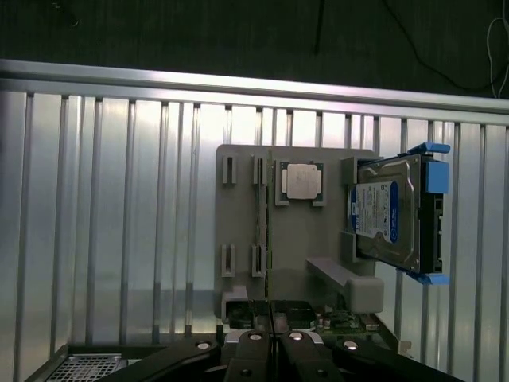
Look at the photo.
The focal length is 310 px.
Input: How wide is the square silver processor near (301, 178) from the gripper's point of view? No need to be exact.
Output: 0.05 meters
Input: Pick the farther one: the square silver processor near (301, 178) or the hard drive.
Output: the square silver processor
